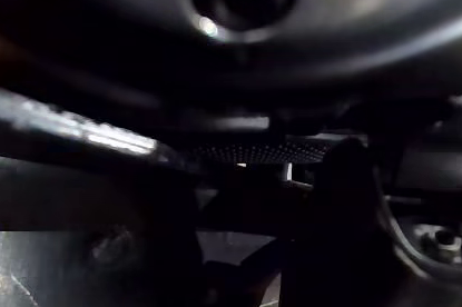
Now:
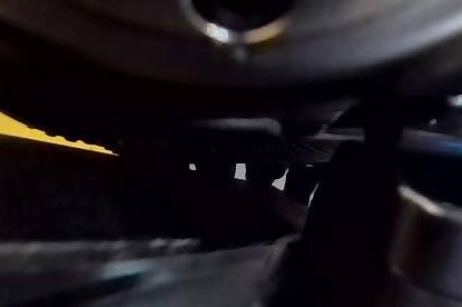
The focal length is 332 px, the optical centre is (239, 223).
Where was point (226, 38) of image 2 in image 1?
moved
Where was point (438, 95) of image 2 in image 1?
on the gripper
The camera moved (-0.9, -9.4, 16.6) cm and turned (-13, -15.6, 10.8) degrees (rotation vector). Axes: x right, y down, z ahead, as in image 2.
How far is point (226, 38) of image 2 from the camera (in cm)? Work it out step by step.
Match in image 1: it moved, so can't triangulate
Depth by eye ~ 4.7 cm
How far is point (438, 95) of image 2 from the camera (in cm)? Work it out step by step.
Match in image 1: it moves with the camera, so can't triangulate
Depth by eye ~ 5.3 cm
